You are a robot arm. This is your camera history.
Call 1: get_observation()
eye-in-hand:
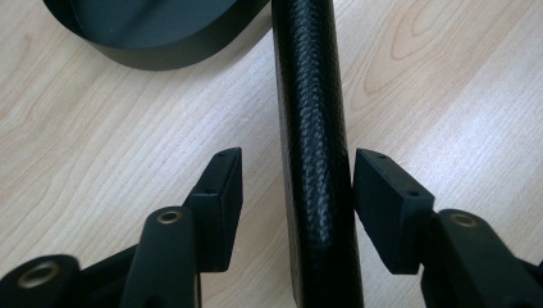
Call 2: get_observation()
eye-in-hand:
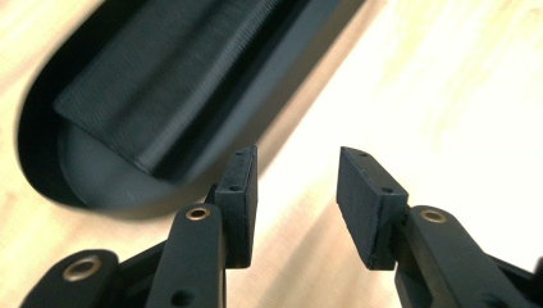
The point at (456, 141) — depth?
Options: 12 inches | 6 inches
6 inches
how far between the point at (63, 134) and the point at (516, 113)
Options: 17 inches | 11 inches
11 inches
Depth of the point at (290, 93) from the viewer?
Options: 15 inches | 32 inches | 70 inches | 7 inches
7 inches
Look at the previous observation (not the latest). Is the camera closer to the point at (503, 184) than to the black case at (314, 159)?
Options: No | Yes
No
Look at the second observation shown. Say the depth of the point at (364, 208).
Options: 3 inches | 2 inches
3 inches
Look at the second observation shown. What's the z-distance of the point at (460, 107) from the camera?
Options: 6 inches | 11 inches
6 inches
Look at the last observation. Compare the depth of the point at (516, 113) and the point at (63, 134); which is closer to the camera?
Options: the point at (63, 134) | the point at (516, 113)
the point at (516, 113)
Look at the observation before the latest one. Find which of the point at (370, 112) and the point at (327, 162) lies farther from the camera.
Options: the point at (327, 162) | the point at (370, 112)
the point at (370, 112)
